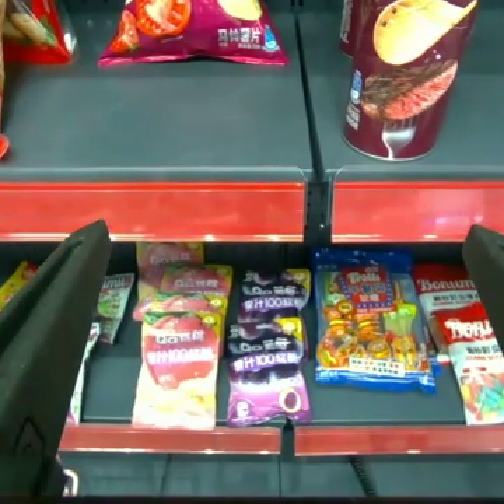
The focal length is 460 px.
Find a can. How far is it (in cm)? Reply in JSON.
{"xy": [413, 32], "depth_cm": 24.8}
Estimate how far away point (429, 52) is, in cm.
25.2
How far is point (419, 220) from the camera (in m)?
0.296
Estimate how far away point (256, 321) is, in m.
0.696
